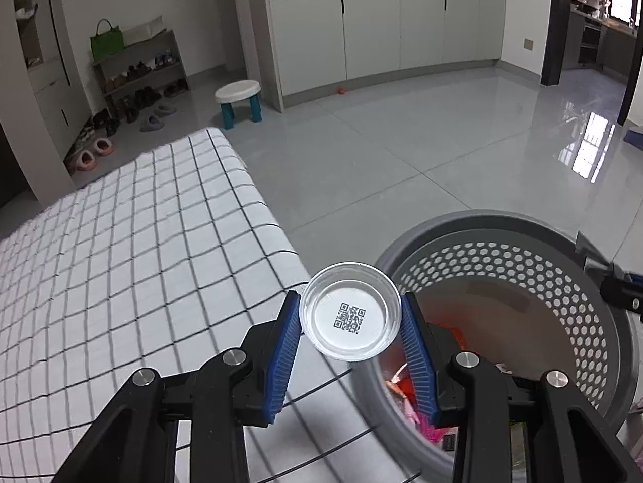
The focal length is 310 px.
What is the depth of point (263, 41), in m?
1.443
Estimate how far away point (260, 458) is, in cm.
16.2
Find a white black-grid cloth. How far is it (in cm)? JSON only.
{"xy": [155, 265], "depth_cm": 29.6}
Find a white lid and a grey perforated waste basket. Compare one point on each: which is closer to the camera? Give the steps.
White lid: at (349, 304), depth ≈ 13.0 cm
Grey perforated waste basket: at (502, 279), depth ≈ 33.8 cm
Compare the depths: 13.0 < 33.8
Closer: white lid
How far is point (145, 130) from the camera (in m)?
1.727
